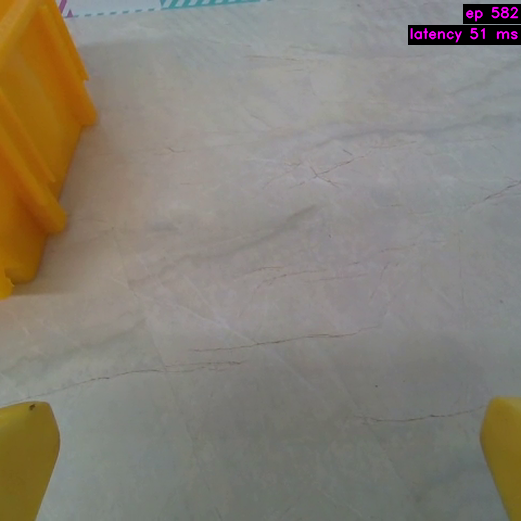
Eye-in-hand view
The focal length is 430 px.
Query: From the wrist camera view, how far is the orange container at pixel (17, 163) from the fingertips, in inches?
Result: 5.9 inches.
